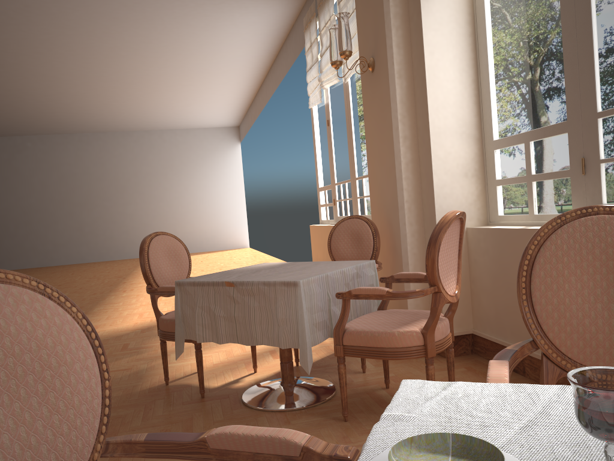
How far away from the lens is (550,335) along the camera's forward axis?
1254 millimetres

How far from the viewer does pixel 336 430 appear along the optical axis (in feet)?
7.76

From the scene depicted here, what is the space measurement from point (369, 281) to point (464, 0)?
1.85 m

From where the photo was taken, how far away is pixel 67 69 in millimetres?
9886

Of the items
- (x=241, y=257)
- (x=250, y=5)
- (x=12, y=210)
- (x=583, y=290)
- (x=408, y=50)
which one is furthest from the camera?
(x=12, y=210)

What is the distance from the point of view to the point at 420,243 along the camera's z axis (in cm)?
345

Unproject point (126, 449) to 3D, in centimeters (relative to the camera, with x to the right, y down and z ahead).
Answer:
(-31, 36, 90)

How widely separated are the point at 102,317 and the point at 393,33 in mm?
4380

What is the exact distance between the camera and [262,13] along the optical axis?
313 inches

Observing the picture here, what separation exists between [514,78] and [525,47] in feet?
0.59

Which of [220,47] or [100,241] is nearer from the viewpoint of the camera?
[220,47]

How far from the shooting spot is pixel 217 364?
3615 millimetres

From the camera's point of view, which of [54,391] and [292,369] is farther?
[292,369]

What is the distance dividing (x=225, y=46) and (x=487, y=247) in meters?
7.51

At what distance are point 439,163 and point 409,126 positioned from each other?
33 cm

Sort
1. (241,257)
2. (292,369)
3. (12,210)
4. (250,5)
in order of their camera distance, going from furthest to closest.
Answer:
(12,210) → (241,257) → (250,5) → (292,369)

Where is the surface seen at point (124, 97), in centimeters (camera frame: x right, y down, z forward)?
(-425, -324, 1237)

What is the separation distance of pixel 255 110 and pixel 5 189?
8.37 metres

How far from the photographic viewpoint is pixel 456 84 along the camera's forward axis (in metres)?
3.28

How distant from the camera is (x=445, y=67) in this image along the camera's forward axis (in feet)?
10.7

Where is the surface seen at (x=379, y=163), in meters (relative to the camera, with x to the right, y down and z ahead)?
(0.50, -0.51, 3.71)

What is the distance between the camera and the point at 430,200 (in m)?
3.32

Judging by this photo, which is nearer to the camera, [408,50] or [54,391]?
[54,391]
